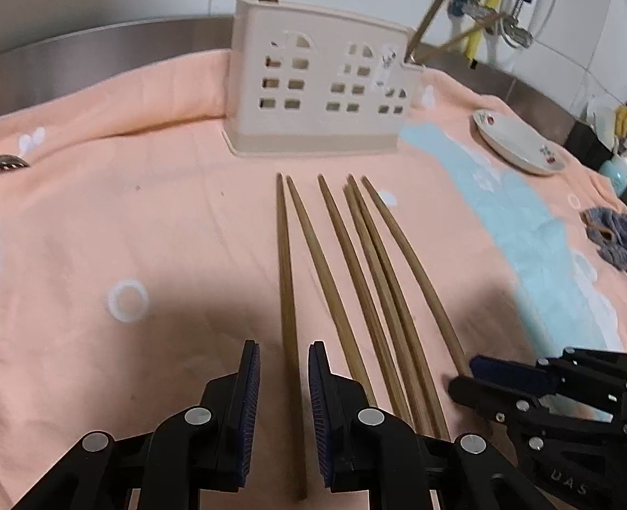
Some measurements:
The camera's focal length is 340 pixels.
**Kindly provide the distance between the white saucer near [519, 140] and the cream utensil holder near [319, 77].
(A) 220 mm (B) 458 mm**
B

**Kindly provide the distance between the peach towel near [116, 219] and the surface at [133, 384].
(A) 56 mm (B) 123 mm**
B

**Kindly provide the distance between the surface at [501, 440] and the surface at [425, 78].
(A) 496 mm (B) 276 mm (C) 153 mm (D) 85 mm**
A

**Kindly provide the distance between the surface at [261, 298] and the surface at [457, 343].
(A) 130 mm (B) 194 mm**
A

